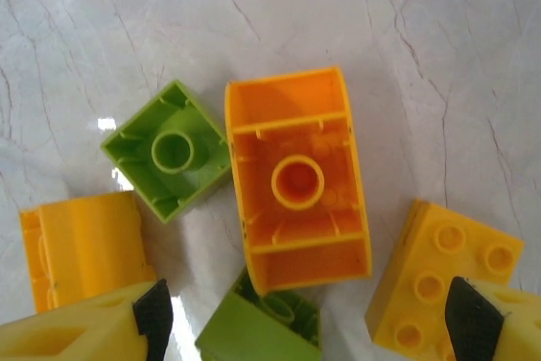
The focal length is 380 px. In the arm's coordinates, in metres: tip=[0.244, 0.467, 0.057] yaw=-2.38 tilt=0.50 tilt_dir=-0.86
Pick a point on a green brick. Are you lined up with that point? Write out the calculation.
Green brick: at (261, 340)
Spot straight below the gripper: (306, 280)
Gap right in the image ≈ -0.013 m
Gap up in the image ≈ -0.015 m
Image right, in the arm's axes = (cos(yaw), sin(yaw)) = (cos(-2.38), sin(-2.38)) = (-0.724, -0.690)
Image up, in the arm's axes = (-sin(yaw), cos(yaw)) = (0.690, -0.724)
Move = gap right * image right + gap up * image up = -0.013 * (-0.724, -0.690) + (-0.015) * (0.690, -0.724) = (-0.001, 0.020) m
Target = tip + move = (0.244, 0.467) + (-0.001, 0.020) = (0.243, 0.487) m
Length of the move = sqrt((-0.001)^2 + 0.020^2) = 0.02002 m
Lined up (within 0.02 m)? 0.02002 >= 0.02, so no
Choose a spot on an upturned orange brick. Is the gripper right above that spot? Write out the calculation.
Upturned orange brick: at (297, 181)
Spot straight below the gripper: (306, 280)
Gap right in the image ≈ -0.003 m
Gap up in the image ≈ 0.029 m
Image right, in the arm's axes = (cos(yaw), sin(yaw)) = (cos(-2.38), sin(-2.38)) = (-0.724, -0.690)
Image up, in the arm's axes = (-sin(yaw), cos(yaw)) = (0.690, -0.724)
Move = gap right * image right + gap up * image up = -0.003 * (-0.724, -0.690) + 0.029 * (0.690, -0.724) = (0.022, -0.019) m
Target = tip + move = (0.244, 0.467) + (0.022, -0.019) = (0.266, 0.448) m
Length of the move = sqrt(0.022^2 + (-0.019)^2) = 0.029 m
Lined up (within 0.02 m)? 0.029 >= 0.02, so no
